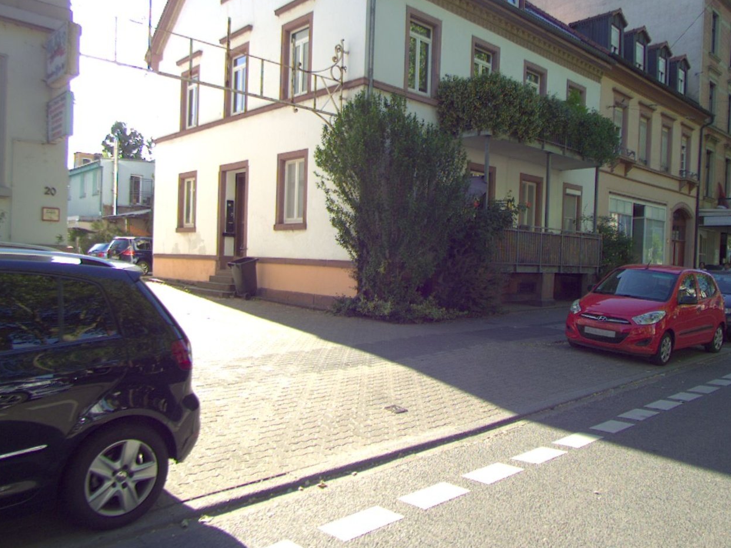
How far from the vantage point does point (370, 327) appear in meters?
11.3

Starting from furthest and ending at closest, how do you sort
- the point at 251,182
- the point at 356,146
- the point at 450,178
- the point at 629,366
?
the point at 251,182 > the point at 450,178 > the point at 356,146 > the point at 629,366

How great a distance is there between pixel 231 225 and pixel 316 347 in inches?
401

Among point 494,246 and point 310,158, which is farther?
point 310,158

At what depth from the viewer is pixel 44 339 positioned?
10.2 ft

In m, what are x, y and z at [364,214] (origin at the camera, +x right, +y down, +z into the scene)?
(-0.03, -1.20, 12.29)

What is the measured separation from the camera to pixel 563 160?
18330mm

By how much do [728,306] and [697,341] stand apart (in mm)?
1317

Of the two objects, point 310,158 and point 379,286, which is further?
point 310,158

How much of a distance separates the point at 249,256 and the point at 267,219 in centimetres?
110

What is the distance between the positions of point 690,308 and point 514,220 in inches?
198

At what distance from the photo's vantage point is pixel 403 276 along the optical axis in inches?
570

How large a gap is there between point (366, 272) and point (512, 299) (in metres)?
6.43

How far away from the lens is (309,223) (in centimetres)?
1471

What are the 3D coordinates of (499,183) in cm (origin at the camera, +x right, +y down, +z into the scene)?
(388, -252, 1716)

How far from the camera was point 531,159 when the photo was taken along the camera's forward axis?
718 inches

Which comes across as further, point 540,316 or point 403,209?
point 540,316

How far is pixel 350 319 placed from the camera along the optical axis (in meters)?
12.2

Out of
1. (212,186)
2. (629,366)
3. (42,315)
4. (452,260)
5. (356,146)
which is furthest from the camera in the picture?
(212,186)

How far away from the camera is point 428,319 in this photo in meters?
12.6

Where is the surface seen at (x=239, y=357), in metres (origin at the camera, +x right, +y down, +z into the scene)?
(-1.74, 1.10, 7.96)

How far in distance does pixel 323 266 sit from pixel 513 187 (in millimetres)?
6791

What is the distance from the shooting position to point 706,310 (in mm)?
10439
